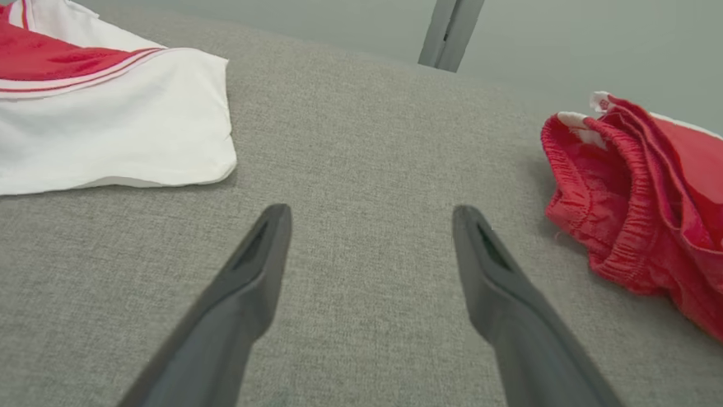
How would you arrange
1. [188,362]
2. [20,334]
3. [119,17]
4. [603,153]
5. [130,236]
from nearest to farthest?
[188,362], [20,334], [130,236], [603,153], [119,17]

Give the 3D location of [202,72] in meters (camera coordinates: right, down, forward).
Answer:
(-0.102, -0.084, 0.256)

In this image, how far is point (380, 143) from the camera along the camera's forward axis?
0.28 metres

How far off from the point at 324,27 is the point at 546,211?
565 mm

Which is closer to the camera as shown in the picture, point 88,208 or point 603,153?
point 88,208

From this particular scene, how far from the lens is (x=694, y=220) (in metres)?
0.18

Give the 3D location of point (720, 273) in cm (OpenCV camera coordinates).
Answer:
(16.0, 3.1, 17.4)

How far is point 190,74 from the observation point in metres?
0.25

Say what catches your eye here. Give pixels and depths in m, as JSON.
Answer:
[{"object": "garment", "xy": [697, 218], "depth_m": 0.182}]

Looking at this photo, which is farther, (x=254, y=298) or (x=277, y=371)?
(x=277, y=371)

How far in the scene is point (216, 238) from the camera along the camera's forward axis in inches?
7.53

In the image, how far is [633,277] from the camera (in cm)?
20.9

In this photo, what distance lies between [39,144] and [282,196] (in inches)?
4.94

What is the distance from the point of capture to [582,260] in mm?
231

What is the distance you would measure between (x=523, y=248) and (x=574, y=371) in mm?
175

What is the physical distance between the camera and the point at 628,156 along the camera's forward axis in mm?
213

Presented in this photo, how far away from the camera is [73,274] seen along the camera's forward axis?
16.5 cm

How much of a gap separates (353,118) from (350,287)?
0.478 feet
